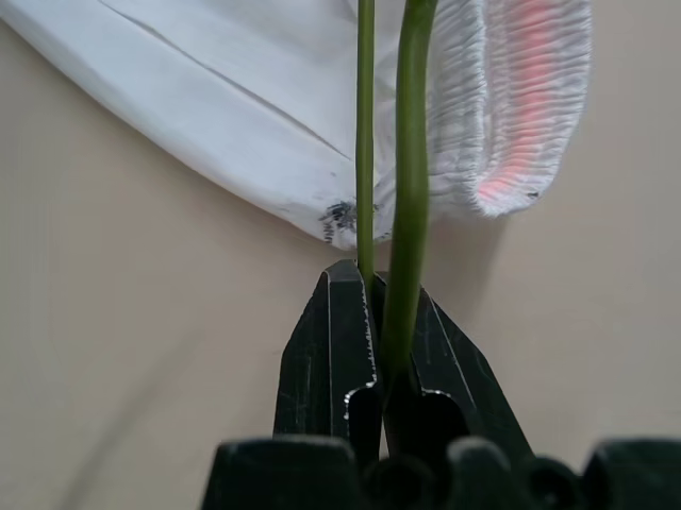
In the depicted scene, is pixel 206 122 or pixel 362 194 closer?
pixel 362 194

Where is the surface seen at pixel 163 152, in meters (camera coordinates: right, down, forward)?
(-0.069, -0.041, 0.168)

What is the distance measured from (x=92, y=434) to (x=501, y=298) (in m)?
0.158

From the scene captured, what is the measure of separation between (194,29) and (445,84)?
12.5cm

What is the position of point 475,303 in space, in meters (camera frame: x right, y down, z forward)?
(0.055, 0.020, 0.165)

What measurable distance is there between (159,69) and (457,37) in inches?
4.82

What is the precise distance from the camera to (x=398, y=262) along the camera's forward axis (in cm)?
6.3

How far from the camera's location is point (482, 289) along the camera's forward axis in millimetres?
167

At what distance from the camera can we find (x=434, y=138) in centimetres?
11.1

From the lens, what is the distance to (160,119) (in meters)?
0.164

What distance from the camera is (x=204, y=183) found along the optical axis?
16.7cm

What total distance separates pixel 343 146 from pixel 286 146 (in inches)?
0.90

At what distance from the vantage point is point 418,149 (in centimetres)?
6.0

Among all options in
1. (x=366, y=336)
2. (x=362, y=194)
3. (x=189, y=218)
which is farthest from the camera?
(x=189, y=218)

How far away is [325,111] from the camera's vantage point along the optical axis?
6.97 inches

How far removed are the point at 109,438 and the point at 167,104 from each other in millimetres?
126

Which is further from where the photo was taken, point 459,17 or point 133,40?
point 133,40

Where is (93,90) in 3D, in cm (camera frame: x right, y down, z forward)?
(-9.6, -6.4, 16.4)

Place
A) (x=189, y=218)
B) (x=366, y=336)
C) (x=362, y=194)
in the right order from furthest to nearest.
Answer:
(x=189, y=218), (x=362, y=194), (x=366, y=336)

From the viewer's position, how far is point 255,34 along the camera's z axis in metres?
0.184

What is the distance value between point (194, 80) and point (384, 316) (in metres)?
0.149

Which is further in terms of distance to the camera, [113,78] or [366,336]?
[113,78]

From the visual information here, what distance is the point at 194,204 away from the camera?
0.536 feet
